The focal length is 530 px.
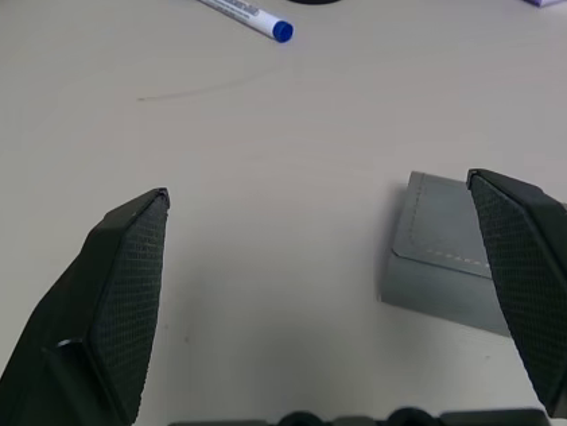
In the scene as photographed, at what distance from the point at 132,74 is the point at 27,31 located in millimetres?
107

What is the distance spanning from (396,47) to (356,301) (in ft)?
0.69

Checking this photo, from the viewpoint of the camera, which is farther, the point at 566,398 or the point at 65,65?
the point at 65,65

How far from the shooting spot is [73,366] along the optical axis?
83 mm

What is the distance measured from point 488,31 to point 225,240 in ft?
0.86

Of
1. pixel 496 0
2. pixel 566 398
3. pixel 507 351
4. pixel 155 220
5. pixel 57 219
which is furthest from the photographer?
pixel 496 0

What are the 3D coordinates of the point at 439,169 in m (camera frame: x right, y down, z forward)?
(0.080, -0.023, 0.269)

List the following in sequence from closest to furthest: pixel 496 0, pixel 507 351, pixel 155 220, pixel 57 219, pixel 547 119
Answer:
pixel 155 220 < pixel 507 351 < pixel 57 219 < pixel 547 119 < pixel 496 0

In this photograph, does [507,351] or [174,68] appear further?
[174,68]

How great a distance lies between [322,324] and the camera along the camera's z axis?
8.18 inches

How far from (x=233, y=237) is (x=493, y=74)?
0.685 ft

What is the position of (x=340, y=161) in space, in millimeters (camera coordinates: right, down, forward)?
(29, -27, 275)

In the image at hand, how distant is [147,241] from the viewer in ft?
0.37

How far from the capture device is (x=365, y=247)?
234 millimetres

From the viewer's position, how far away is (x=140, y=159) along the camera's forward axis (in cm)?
27.5

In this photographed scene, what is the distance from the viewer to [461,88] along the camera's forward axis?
12.68 inches

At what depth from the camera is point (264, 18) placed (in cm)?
36.2

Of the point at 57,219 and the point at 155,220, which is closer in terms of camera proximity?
the point at 155,220

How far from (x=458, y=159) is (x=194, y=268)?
0.15m

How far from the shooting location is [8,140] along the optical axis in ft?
0.94

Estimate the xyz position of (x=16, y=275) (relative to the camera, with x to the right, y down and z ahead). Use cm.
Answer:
(-11.3, 2.6, 22.4)

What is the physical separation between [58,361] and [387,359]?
14.1cm

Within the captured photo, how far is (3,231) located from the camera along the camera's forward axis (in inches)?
9.49
